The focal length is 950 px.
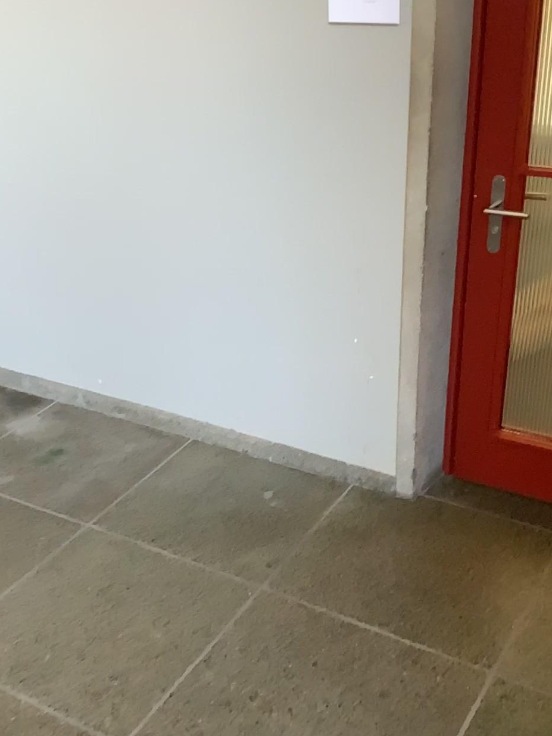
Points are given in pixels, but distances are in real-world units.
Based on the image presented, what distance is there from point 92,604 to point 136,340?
1170 mm

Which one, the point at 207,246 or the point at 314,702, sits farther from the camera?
the point at 207,246

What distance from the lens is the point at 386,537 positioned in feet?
10.0

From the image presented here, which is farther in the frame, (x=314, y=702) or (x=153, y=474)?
(x=153, y=474)

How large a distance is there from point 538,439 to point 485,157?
928 millimetres

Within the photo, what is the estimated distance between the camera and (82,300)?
3713 millimetres

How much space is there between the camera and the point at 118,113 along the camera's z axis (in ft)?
10.6

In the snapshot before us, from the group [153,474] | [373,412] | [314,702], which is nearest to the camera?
[314,702]

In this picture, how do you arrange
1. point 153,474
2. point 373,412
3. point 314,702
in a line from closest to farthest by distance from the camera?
point 314,702
point 373,412
point 153,474

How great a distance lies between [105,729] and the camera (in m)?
2.38

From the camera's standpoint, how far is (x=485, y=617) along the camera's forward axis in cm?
269

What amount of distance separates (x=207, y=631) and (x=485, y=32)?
1833 millimetres

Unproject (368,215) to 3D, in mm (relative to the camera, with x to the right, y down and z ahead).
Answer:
(278, -457, 2889)

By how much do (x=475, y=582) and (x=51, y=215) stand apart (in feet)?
6.69

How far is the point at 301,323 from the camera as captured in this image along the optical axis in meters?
3.20

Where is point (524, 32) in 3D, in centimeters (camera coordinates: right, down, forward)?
(68, -92, 266)

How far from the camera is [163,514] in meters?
3.20

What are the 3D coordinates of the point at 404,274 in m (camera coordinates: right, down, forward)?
(0.38, -0.28, 2.86)

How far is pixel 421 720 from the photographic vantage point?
2.37 m

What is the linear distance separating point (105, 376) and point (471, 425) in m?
1.49

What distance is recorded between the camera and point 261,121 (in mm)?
2959

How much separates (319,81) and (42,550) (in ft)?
5.56
